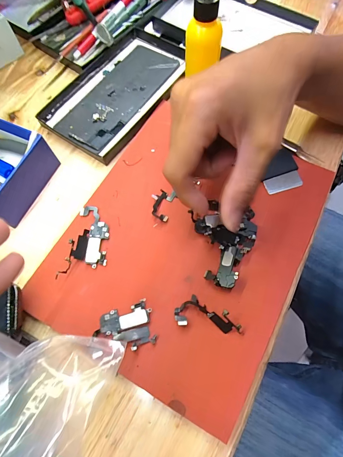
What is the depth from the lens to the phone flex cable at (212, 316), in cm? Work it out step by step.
Edge pixels: (173, 314), (241, 326)
Actual span parallel to the image plane ≈ 5.4 cm
Span in the image = sqrt((241 - 173)^2 + (326 - 314)^2) = 69 px
Focal length ≈ 270 px
Distance = focal length * actual span / span in the image = 270 * 5.4 / 69 = 21.1 cm
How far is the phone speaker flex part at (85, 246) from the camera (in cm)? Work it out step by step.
Edge pixels: (84, 206), (56, 278)
Actual span parallel to the image plane ≈ 6.7 cm
Span in the image = sqrt((84 - 56)^2 + (278 - 206)^2) = 77 px
Distance = focal length * actual span / span in the image = 270 * 6.7 / 77 = 23.5 cm
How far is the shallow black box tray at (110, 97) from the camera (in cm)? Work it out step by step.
Edge pixels: (162, 39), (69, 143)
Actual span parallel to the image plane ≈ 15.8 cm
Span in the image = sqrt((162 - 69)^2 + (143 - 39)^2) = 140 px
Distance = focal length * actual span / span in the image = 270 * 15.8 / 140 = 30.5 cm
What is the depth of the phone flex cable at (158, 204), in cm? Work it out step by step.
Edge pixels: (162, 189), (162, 222)
Actual span parallel to the image plane ≈ 3.0 cm
Span in the image = 222 - 189 = 33 px
Distance = focal length * actual span / span in the image = 270 * 3.0 / 33 = 24.5 cm
